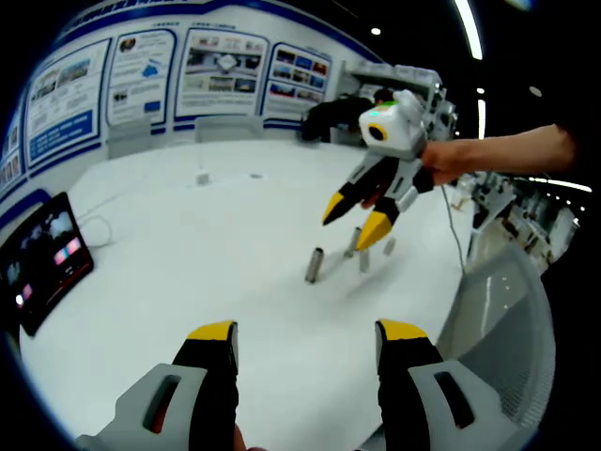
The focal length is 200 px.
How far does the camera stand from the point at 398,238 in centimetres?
43.2

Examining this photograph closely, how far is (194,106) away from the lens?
5.003ft

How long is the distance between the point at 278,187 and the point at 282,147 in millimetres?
601

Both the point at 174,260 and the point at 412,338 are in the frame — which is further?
the point at 174,260

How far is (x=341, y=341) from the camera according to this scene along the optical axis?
20.7cm

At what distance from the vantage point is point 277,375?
0.16 meters

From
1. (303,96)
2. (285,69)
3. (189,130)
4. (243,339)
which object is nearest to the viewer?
(243,339)

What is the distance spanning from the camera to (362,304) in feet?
0.85

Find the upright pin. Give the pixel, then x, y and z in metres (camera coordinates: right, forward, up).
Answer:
[315,266], at (0.015, 0.260, -0.048)

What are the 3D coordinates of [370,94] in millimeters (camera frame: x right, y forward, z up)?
(961, 2267, 1949)

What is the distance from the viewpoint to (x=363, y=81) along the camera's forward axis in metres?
2.44

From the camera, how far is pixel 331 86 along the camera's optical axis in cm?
235.6

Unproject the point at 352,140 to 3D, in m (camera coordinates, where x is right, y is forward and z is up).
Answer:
(0.446, 1.648, 0.815)

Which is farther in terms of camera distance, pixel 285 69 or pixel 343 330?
pixel 285 69

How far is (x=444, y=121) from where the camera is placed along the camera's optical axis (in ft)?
7.72

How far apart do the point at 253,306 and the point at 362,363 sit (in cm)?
14.8

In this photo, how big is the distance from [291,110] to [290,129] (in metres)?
0.27

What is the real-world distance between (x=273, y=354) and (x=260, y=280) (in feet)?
0.36
